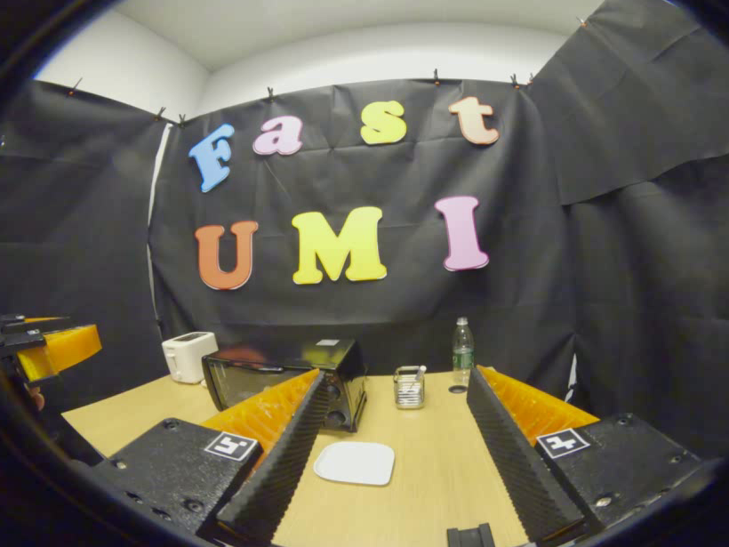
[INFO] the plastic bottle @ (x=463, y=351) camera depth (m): 0.78
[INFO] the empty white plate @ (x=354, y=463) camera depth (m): 0.43
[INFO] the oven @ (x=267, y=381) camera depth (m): 0.56
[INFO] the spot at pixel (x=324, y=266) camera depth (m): 1.01
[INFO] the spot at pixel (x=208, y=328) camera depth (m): 1.02
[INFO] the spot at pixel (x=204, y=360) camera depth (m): 0.58
